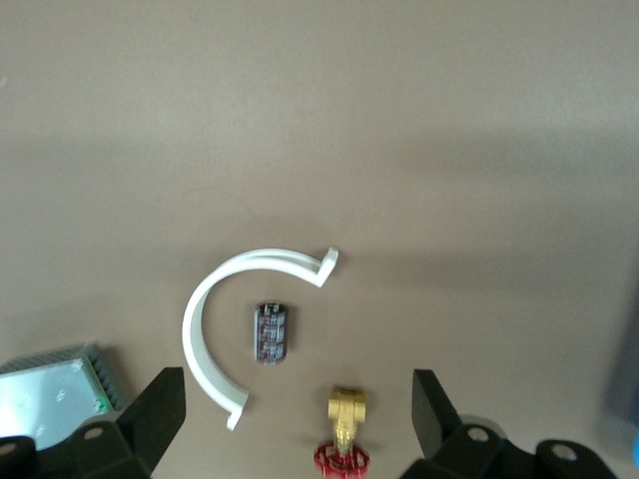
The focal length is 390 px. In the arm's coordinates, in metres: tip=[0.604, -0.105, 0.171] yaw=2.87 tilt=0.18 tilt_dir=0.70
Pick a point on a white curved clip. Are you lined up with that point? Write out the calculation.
White curved clip: at (301, 264)
Where the gripper would land: (329, 276)
Error right in the image ~ -0.024 m
Error up in the image ~ 0.007 m
Image right, in the arm's axes = (cos(yaw), sin(yaw)) = (cos(2.87), sin(2.87)) = (-0.963, 0.268)
Image up, in the arm's axes = (-sin(yaw), cos(yaw)) = (-0.268, -0.963)
Move = error right * image right + error up * image up = -0.024 * (-0.963, 0.268) + 0.007 * (-0.268, -0.963) = (0.021, -0.013) m
Target = tip + move = (0.604, -0.105) + (0.021, -0.013) = (0.625, -0.118) m
Distance to move = sqrt(0.021**2 + (-0.013)**2) = 0.025 m
Lined up (within 0.02 m)? 0.025 >= 0.02, so no
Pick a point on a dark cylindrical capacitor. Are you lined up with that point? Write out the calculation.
Dark cylindrical capacitor: at (272, 338)
Where the gripper would land: (329, 276)
Error right in the image ~ -0.051 m
Error up in the image ~ -0.057 m
Image right, in the arm's axes = (cos(yaw), sin(yaw)) = (cos(2.87), sin(2.87)) = (-0.963, 0.268)
Image up, in the arm's axes = (-sin(yaw), cos(yaw)) = (-0.268, -0.963)
Move = error right * image right + error up * image up = -0.051 * (-0.963, 0.268) + (-0.057) * (-0.268, -0.963) = (0.064, 0.041) m
Target = tip + move = (0.604, -0.105) + (0.064, 0.041) = (0.668, -0.064) m
Distance to move = sqrt(0.064**2 + 0.041**2) = 0.076 m
Lined up (within 0.02 m)? 0.076 >= 0.02, so no
